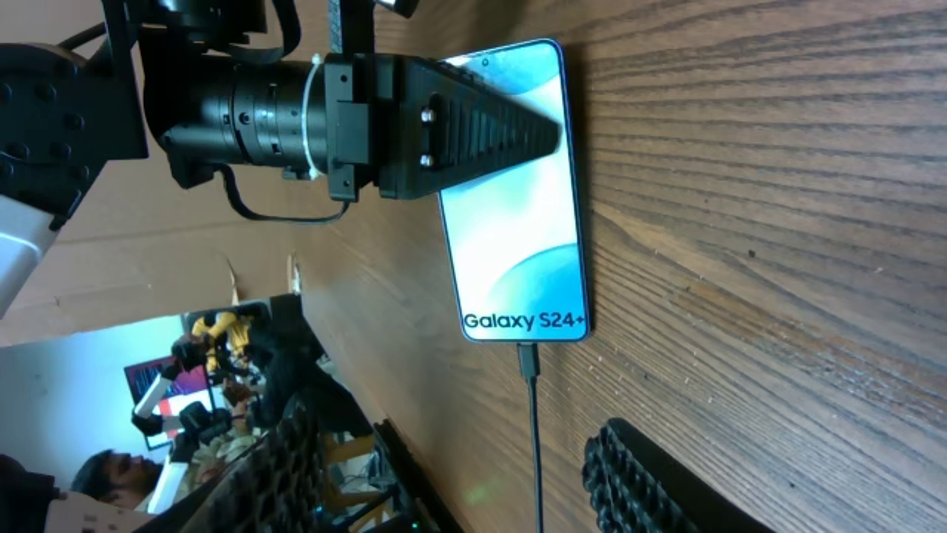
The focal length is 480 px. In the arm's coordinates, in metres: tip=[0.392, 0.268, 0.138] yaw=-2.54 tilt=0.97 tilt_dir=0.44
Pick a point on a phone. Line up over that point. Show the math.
Phone: at (511, 209)
Spot straight below the gripper: (805, 293)
Gap right in the image: about -0.135 m
Gap up in the image: about 0.013 m
Image right, in the arm's axes = (cos(yaw), sin(yaw)) = (cos(-2.54), sin(-2.54)) = (-0.824, -0.566)
Image up, in the arm's axes = (-sin(yaw), cos(yaw)) = (0.566, -0.824)
Move = gap right * image right + gap up * image up = -0.135 * (-0.824, -0.566) + 0.013 * (0.566, -0.824) = (0.119, 0.066) m
Goal = tip + move = (0.392, 0.268) + (0.119, 0.066) = (0.511, 0.334) m
Length of the move = sqrt(0.119^2 + 0.066^2) = 0.136 m
Lined up before the move (within 0.02 m)? 0.136 >= 0.02, so no
